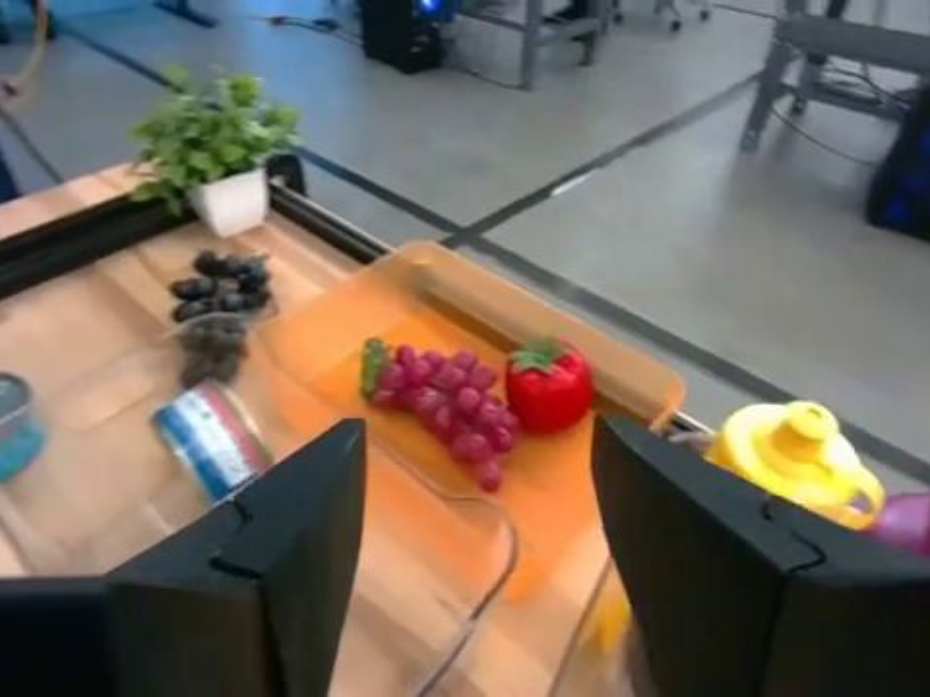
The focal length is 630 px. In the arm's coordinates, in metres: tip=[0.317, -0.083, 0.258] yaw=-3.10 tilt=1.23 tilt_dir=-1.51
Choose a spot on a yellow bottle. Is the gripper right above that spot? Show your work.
Yellow bottle: pixel (781, 446)
Going straight down, the gripper lands: below the image
Offset right in the image ≈ 0.107 m
Offset up in the image ≈ 0.072 m
Image right, in the arm's axes = (cos(yaw), sin(yaw)) = (cos(-3.10), sin(-3.10)) = (-0.999, -0.042)
Image up, in the arm's axes = (-sin(yaw), cos(yaw)) = (0.042, -0.999)
Move = offset right × image right + offset up × image up = 0.107 × (-0.999, -0.042) + 0.072 × (0.042, -0.999) = (-0.104, -0.076) m
New position = tip + move = (0.317, -0.083) + (-0.104, -0.076) = (0.213, -0.159) m
Distance to move = √((-0.104)² + (-0.076)²) = 0.129 m
Lined up (within 0.02 m)? 0.129 ≥ 0.02, so no
